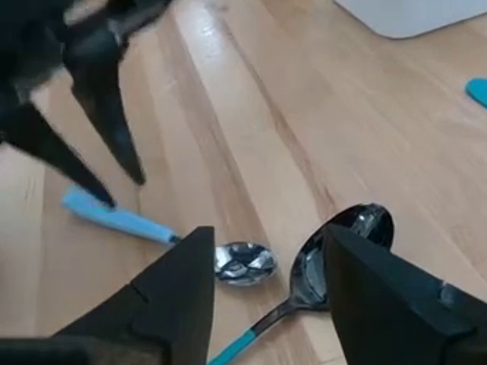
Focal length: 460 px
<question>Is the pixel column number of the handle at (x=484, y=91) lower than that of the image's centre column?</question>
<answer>No.</answer>
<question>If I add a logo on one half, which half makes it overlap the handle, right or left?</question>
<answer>Right.</answer>
